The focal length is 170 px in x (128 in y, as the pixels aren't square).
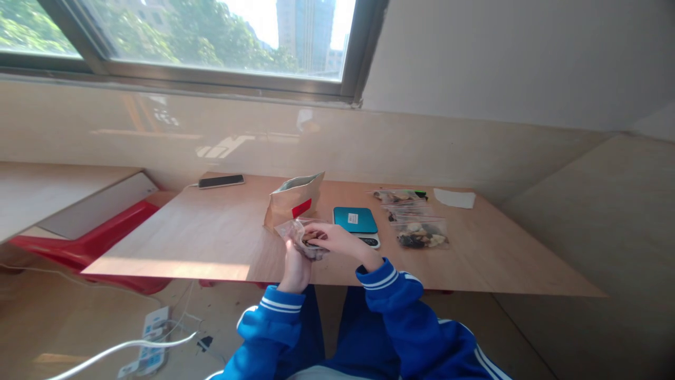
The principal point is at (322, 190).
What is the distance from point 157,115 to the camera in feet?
4.474

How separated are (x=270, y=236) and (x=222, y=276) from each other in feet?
0.507

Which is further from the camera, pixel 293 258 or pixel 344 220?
pixel 344 220

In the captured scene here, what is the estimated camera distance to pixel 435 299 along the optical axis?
0.873 meters

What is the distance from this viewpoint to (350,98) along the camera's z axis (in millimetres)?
513

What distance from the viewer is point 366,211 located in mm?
573

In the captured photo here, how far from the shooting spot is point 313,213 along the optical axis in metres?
0.579

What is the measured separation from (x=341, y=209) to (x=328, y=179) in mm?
262

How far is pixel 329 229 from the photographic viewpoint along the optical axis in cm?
32.5

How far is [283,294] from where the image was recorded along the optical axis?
0.280 m

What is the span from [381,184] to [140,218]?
1022 mm

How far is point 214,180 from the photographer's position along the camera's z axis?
0.672 m

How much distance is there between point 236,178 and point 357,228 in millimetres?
561

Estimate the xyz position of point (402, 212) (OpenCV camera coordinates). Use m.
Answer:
(0.266, 0.097, 0.562)

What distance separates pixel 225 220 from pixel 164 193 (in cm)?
57.3

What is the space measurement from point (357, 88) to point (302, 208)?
0.490 m

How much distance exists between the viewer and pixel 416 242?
19.00 inches

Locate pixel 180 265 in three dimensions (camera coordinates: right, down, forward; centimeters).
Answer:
(-33.4, 23.4, 39.8)

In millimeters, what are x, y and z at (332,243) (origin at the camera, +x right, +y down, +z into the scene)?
(19, 131, 320)
